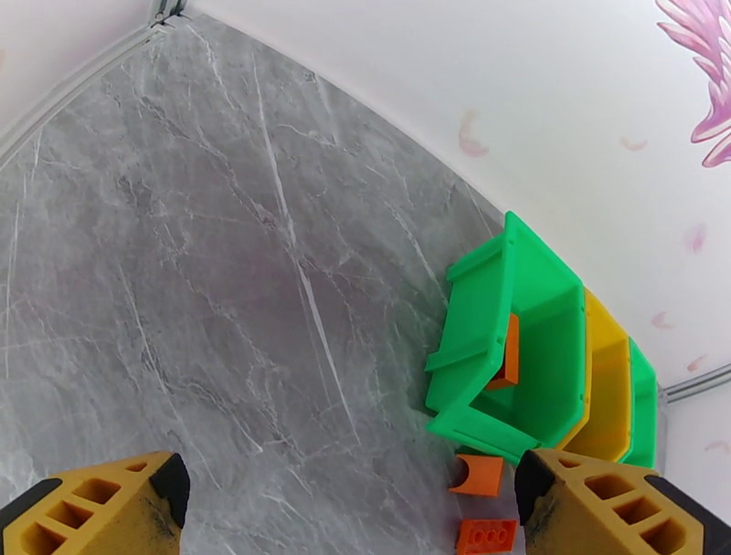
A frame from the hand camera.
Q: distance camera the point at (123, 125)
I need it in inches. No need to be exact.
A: 9 inches
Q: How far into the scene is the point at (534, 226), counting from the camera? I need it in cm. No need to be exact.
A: 47 centimeters
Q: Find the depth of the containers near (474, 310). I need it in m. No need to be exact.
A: 0.28 meters
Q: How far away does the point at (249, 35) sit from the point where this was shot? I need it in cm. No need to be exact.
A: 34 centimeters
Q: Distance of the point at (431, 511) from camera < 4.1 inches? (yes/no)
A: No
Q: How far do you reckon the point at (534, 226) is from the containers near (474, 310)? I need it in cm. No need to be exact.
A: 26 centimeters
